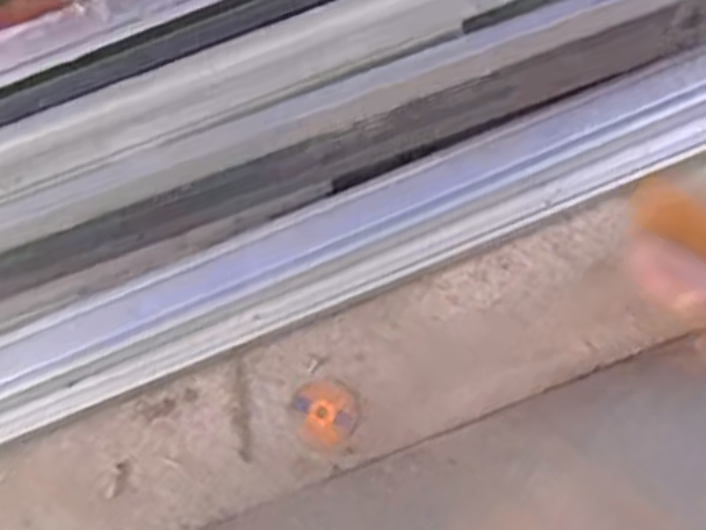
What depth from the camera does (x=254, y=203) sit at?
3.743ft

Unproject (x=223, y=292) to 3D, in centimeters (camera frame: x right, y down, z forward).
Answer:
(-15.7, 3.4, 115.8)

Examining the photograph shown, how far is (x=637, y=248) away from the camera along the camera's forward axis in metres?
1.087

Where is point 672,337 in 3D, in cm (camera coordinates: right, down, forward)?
(38.9, 8.8, 114.2)

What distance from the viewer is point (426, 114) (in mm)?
1120

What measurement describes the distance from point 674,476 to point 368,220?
1.559 feet

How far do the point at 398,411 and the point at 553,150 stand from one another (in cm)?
37.0

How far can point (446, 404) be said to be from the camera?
114.6 cm

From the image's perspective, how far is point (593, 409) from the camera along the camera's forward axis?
3.732 feet

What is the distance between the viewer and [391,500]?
111.3 cm

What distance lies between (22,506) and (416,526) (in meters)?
0.476

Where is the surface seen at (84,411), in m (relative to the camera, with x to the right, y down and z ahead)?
(-0.331, 0.180, 1.185)

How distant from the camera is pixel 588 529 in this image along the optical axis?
110.2 cm

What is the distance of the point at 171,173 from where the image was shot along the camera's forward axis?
1.114 meters

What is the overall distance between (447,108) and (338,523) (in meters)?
0.503

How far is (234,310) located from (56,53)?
359mm

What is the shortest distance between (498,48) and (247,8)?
0.295 meters

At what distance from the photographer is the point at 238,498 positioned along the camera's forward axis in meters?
1.129
